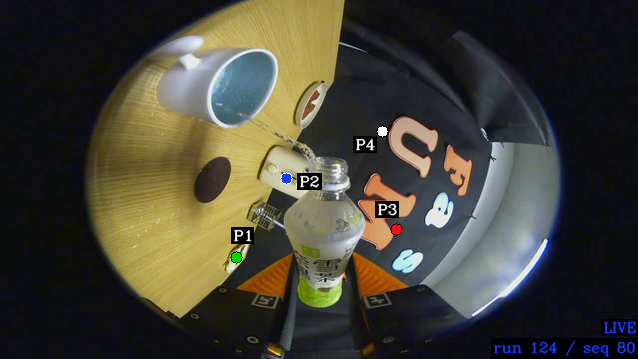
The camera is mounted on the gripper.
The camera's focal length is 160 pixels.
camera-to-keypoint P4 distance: 721 millimeters
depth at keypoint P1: 507 millimeters
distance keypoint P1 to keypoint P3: 773 millimeters
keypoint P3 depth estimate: 780 millimeters
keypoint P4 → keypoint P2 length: 556 millimeters
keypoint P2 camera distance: 435 millimeters
